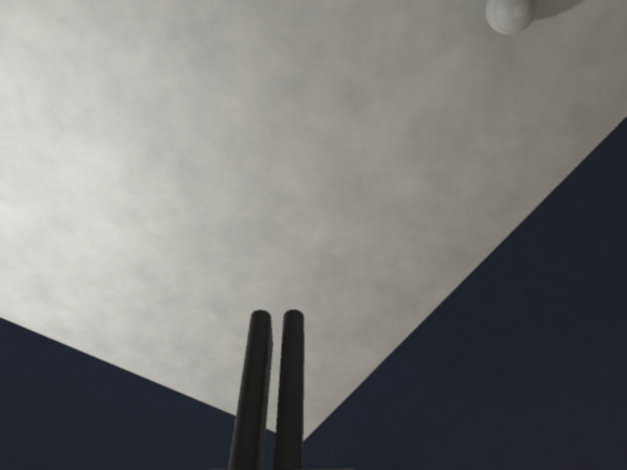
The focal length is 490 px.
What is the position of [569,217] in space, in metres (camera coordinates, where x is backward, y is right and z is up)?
(-1.381, 0.715, 0.048)

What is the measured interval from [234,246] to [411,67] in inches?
10.96

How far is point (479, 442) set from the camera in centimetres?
190.3

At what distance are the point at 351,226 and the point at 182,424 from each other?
1.624 metres

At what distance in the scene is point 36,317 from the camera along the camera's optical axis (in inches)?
25.67

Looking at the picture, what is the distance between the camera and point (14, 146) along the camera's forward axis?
20.69 inches

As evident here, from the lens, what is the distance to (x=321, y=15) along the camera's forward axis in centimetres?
44.9

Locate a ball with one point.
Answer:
(511, 15)

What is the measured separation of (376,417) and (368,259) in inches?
56.26

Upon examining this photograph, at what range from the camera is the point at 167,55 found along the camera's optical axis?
0.472 meters

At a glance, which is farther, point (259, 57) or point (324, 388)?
point (324, 388)

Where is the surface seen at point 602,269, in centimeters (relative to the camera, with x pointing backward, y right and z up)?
(-146.9, 85.9, -10.3)

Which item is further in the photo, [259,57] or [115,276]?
[115,276]

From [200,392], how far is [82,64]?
18.28 inches

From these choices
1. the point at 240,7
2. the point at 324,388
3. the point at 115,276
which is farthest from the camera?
the point at 324,388

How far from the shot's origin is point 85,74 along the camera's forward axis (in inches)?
19.04

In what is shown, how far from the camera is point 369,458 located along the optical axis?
197.9 cm

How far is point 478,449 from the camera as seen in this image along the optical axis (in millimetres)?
1928
